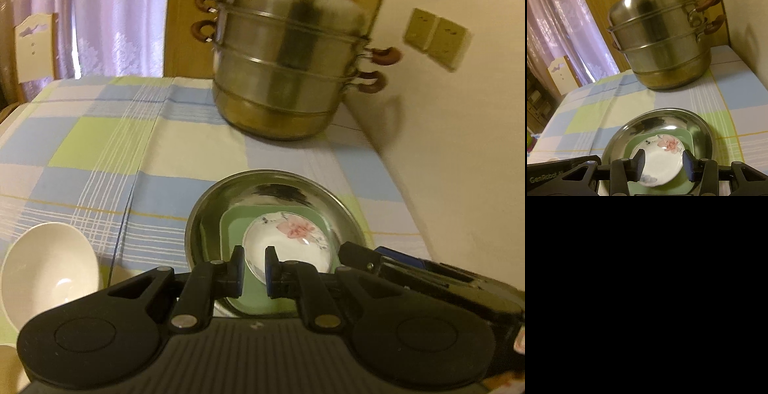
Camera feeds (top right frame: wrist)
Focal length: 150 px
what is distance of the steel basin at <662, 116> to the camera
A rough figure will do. Depth: 0.31 metres.
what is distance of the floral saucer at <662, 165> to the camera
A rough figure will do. Depth: 0.25 metres.
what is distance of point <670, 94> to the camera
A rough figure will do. Depth: 0.42 metres.
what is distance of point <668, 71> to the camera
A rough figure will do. Depth: 0.38 metres.
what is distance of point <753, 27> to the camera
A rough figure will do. Depth: 0.29 metres.
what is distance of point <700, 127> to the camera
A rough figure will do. Depth: 0.25 metres.
